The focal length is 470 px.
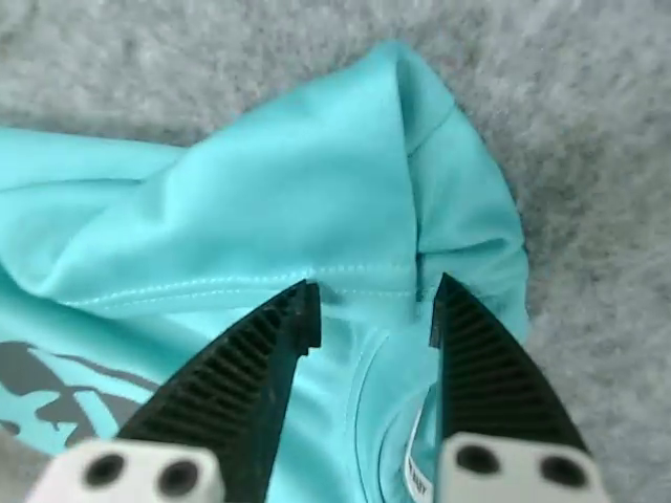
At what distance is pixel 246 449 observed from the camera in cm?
8.5

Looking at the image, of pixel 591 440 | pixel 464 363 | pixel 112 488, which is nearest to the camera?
pixel 112 488

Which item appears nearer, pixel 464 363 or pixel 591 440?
pixel 464 363

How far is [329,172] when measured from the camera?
114 mm

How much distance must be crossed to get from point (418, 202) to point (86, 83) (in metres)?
0.086

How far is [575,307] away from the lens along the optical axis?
0.138 m

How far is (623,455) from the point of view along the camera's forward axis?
173 mm

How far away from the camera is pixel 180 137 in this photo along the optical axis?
0.394 ft

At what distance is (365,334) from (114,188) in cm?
8.1

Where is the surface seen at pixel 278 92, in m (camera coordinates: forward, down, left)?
(0.111, -0.035, 0.012)

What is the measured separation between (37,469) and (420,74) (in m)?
0.243

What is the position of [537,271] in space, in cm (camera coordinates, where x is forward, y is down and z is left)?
(13.3, 0.8, -5.8)

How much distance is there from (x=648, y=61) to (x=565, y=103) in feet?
0.057

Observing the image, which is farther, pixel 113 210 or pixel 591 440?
pixel 591 440

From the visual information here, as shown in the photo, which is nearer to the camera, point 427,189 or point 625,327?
point 427,189

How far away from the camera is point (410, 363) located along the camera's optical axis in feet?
0.465

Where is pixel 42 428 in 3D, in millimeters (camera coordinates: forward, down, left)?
(169, 65, 102)

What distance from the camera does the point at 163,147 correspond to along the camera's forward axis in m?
0.120

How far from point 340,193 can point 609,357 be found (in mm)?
101

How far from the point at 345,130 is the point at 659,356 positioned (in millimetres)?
120

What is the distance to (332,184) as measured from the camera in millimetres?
116

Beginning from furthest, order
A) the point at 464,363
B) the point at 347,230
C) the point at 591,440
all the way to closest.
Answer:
the point at 591,440
the point at 347,230
the point at 464,363

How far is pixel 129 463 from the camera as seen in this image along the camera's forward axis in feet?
0.246
